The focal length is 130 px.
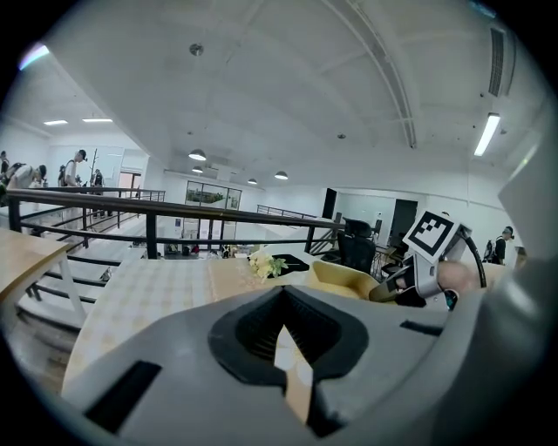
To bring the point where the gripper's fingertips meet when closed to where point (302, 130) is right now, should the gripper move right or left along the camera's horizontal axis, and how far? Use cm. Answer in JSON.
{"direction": "right", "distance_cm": 63.1}

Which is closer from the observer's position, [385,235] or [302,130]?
[302,130]

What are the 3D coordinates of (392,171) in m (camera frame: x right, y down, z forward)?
(3.287, -1.476, 3.057)

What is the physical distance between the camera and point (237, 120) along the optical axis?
3.277 metres

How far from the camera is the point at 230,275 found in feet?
1.828

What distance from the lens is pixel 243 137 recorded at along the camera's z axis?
13.634ft

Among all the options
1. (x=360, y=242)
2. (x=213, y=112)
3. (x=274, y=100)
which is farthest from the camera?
(x=213, y=112)

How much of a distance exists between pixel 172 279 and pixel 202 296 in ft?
0.539

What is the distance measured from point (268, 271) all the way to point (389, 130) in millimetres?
4388

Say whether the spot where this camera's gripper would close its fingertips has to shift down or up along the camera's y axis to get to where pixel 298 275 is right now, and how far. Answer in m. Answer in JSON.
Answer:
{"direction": "down", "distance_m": 0.245}

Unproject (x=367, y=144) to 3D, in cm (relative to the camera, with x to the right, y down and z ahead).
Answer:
(276.9, -247.6, 342.7)

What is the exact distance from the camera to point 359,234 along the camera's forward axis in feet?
3.573

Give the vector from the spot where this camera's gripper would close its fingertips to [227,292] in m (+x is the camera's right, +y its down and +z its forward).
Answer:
(-0.208, 0.216, 0.333)

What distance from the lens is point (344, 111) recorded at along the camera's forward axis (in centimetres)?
244.0

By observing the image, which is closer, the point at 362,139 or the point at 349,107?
the point at 349,107

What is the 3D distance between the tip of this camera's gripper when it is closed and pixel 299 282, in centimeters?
56.8

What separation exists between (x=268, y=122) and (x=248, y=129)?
788mm

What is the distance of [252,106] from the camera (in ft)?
8.908

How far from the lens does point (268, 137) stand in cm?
411.0

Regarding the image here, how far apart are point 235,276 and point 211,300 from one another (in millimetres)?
188

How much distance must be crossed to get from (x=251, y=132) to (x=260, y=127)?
446 mm

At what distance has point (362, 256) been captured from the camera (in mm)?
1068

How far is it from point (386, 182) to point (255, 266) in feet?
14.380

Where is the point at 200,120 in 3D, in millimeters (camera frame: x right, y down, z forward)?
(-2485, -3130, 3125)

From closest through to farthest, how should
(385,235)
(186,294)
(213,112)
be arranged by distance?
(186,294) < (213,112) < (385,235)

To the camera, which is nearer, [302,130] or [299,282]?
[299,282]

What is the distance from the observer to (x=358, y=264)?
111.8 centimetres
